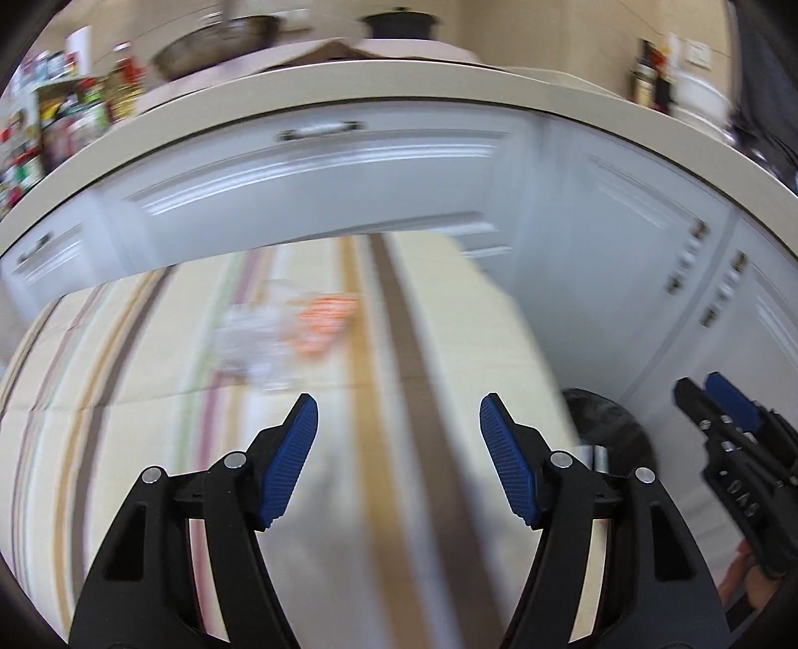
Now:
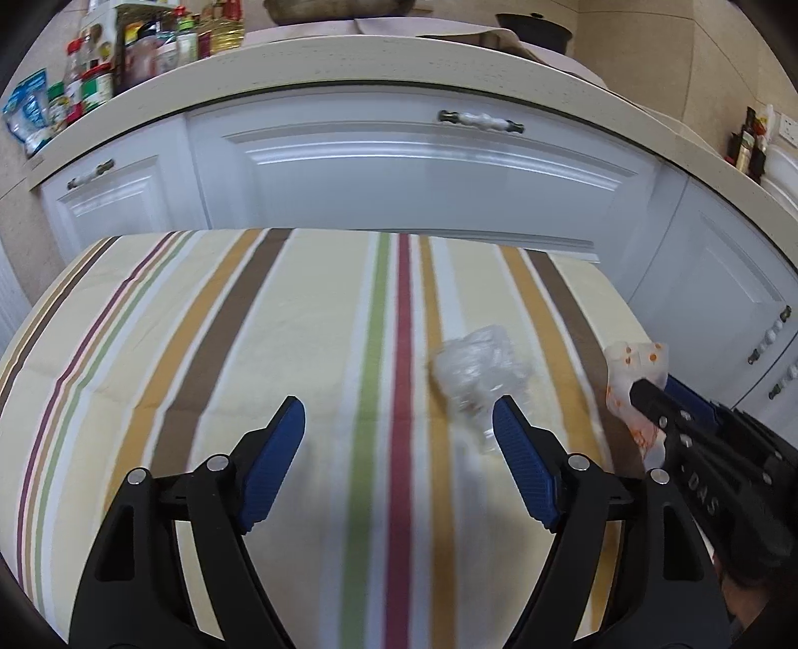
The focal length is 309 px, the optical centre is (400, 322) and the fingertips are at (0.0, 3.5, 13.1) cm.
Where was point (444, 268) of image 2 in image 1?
[280, 269]
